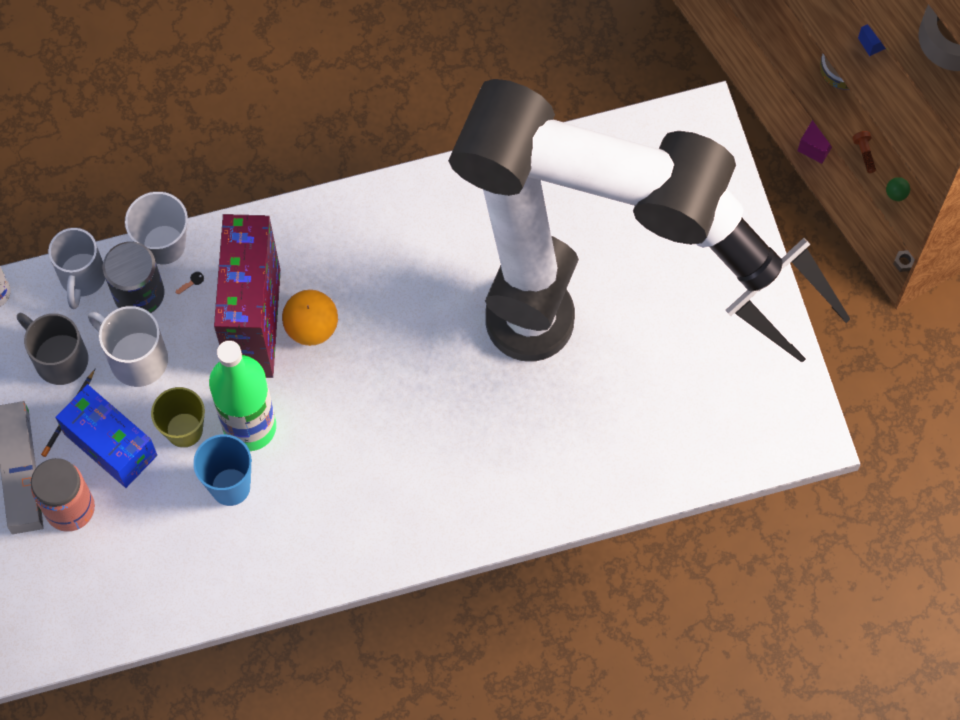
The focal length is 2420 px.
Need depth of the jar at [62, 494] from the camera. Close to 10.6ft.
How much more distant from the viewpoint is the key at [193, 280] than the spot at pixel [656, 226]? Something like 1.6ft.
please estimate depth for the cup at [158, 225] 11.5ft from the camera.
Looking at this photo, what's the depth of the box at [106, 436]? The box at [106, 436] sits about 10.9ft away.
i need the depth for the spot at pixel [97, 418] Looks like 10.9ft.
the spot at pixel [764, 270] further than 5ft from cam yep
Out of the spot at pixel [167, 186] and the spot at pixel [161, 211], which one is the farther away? The spot at pixel [167, 186] is the farther one.
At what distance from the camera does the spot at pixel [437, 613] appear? Close to 13.1ft.
